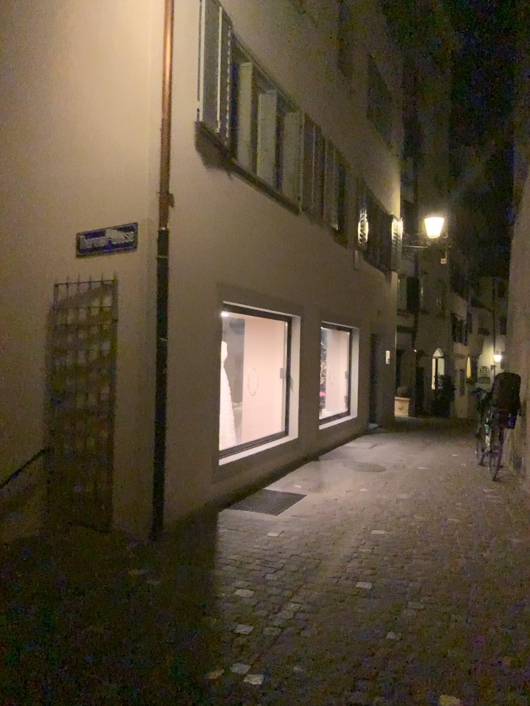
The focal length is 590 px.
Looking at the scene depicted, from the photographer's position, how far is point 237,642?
3154 mm

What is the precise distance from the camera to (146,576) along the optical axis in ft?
12.9

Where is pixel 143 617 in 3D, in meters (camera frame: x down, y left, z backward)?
(1.55, 0.69, -3.35)

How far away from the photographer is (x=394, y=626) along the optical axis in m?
3.31

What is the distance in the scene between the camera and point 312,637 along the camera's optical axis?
3.20 m

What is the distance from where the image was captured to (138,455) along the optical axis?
15.5ft

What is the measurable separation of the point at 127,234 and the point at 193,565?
8.48ft

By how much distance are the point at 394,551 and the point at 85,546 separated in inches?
92.0

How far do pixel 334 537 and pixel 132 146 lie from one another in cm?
358

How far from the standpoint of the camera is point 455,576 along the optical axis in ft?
13.1

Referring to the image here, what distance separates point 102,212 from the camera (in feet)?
15.6

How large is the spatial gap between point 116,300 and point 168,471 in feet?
4.88

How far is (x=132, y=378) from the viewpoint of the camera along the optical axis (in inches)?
187

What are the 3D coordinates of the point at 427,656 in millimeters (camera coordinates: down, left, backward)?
(1585, -835, -2998)

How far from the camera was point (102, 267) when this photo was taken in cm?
476

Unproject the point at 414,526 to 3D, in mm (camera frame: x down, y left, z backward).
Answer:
(1537, -1271, -4984)
